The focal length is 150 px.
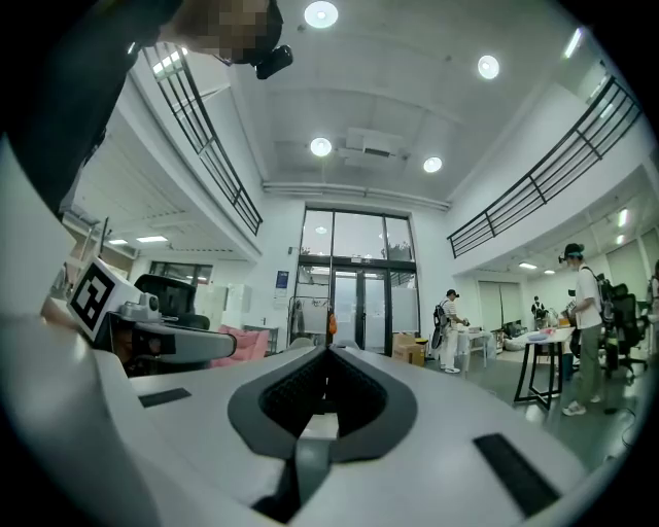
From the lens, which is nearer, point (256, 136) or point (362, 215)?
point (256, 136)

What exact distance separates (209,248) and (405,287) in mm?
5529

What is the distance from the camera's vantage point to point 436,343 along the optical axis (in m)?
2.769

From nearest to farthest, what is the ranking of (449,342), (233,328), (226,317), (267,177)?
(233,328) → (449,342) → (226,317) → (267,177)

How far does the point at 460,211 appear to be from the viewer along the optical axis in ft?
12.669

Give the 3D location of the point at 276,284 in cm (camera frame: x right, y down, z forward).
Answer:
(-130.6, 43.2, 371.9)

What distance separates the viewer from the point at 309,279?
406.0 cm

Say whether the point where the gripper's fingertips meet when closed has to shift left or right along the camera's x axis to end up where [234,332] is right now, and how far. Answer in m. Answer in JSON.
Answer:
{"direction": "left", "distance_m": 1.105}

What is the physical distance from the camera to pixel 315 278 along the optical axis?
4075 mm

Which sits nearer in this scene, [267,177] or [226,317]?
[226,317]

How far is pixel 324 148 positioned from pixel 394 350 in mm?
5240

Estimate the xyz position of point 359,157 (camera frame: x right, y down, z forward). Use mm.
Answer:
(810, -2893, 3570)

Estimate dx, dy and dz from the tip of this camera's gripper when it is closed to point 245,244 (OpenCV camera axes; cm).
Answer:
(-185.7, -56.1, 309.3)

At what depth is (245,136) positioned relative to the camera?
9.206ft

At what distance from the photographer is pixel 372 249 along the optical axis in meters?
4.454

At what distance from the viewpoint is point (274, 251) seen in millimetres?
3953

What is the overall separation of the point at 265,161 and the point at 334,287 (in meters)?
4.097

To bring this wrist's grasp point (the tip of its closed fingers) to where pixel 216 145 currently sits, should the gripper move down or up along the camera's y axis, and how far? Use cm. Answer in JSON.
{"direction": "up", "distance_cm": 220.2}

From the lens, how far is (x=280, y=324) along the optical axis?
3455 mm

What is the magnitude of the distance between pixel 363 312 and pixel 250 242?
3291 mm

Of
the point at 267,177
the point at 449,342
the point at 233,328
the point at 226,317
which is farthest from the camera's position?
the point at 267,177

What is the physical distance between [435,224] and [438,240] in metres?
0.577

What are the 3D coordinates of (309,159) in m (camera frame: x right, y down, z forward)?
(-0.599, -3.281, 4.124)

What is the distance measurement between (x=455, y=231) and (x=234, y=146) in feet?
21.080

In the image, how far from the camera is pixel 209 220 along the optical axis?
208.5cm

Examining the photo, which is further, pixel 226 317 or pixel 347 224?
pixel 347 224

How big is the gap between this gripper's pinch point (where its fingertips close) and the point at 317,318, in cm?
377.8
